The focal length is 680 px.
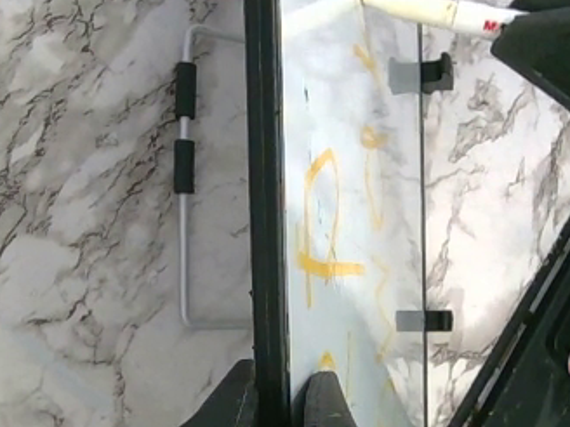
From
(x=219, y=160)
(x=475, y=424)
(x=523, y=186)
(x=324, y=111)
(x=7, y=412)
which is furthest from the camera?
(x=523, y=186)

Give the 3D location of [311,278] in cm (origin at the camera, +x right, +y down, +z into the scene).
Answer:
(0.6, 1.4, 14.1)

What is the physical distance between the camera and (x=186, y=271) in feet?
1.136

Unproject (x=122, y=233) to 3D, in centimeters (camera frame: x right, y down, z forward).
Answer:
(-7.8, 1.0, 33.2)

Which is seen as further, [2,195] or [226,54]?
[226,54]

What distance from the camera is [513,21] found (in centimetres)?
20.6

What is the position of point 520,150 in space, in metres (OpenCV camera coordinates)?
(0.169, -0.045, 0.491)

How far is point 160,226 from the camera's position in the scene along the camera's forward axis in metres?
0.342

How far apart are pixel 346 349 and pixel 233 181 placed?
0.206m

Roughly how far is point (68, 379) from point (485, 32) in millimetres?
231

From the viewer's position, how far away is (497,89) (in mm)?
482

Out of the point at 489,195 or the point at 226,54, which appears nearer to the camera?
the point at 226,54

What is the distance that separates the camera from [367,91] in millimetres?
221

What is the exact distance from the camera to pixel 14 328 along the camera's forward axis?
0.302 meters

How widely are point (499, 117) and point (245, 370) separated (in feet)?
1.288

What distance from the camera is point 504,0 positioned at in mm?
493

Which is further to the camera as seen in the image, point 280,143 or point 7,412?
point 7,412

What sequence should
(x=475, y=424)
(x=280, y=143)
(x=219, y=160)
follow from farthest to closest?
(x=475, y=424) → (x=219, y=160) → (x=280, y=143)

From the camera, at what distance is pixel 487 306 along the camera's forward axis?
0.462 m

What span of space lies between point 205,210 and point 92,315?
7.9cm

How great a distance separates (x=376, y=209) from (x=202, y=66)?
170 mm

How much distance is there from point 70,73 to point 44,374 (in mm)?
139

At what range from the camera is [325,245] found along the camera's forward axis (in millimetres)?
155
